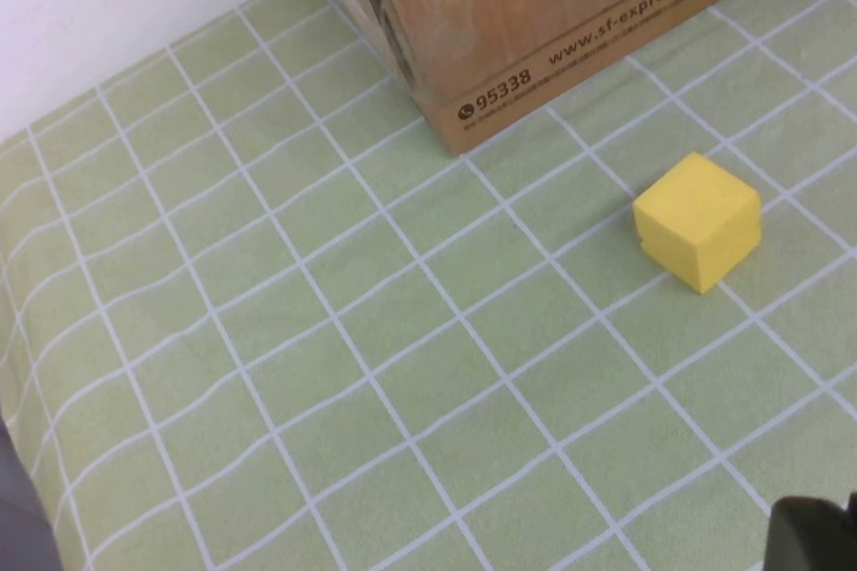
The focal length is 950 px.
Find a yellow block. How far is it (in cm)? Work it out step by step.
Pixel: (698, 220)
Edges: (657, 261), (739, 179)
Size in the image = √((739 − 657)² + (261 − 179)²) = 116 px
Actual size ≈ 4.8 cm
Depth = focal length × actual size ÷ size in the image = 950 × 4.8 ÷ 116 = 39.3 cm
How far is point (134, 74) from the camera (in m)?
0.58
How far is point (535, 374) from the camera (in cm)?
40.3
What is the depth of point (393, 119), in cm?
50.7
